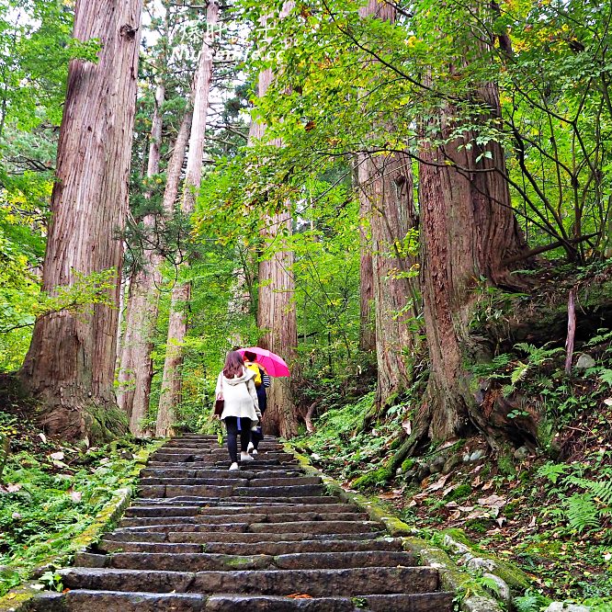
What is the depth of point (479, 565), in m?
4.03
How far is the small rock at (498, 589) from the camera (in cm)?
363.3
